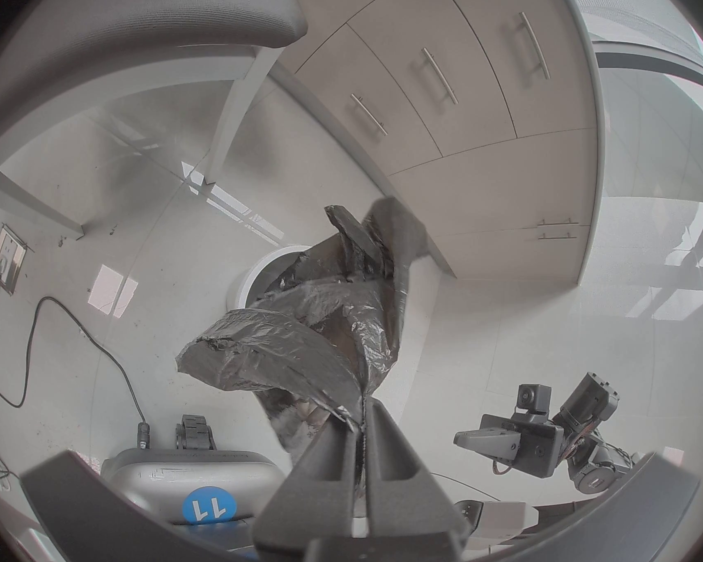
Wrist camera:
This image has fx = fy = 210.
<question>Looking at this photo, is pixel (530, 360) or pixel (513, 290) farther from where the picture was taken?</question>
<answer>pixel (513, 290)</answer>
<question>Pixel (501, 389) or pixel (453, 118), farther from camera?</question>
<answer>pixel (501, 389)</answer>
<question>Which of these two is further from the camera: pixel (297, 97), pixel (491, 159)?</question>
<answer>pixel (297, 97)</answer>
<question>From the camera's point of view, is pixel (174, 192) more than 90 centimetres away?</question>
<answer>no</answer>
